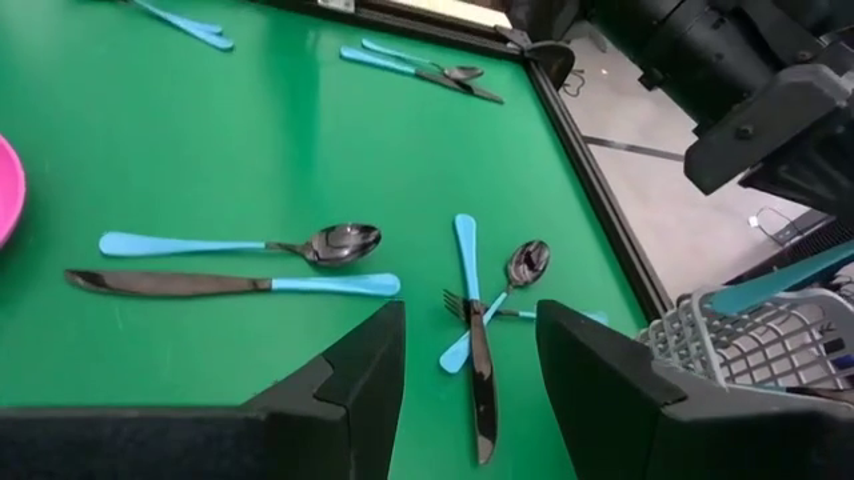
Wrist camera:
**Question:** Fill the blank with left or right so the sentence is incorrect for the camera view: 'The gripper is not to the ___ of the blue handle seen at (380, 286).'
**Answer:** right

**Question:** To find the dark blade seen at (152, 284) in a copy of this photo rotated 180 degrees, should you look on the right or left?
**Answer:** right

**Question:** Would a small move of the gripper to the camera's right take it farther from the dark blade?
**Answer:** yes

